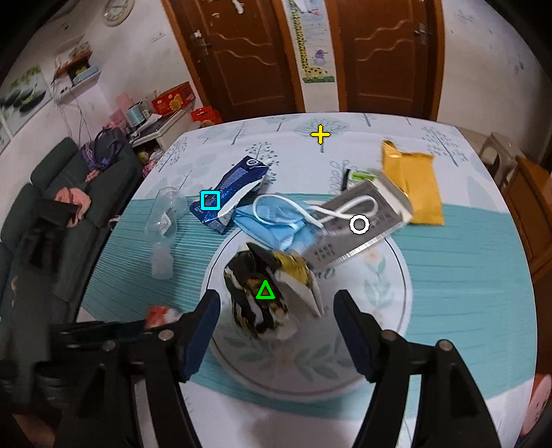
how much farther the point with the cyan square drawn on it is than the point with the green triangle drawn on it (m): 0.078
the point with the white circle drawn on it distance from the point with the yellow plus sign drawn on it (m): 0.214
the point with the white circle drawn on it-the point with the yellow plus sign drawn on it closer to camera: point with the white circle drawn on it
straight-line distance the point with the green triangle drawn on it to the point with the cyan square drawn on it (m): 0.127
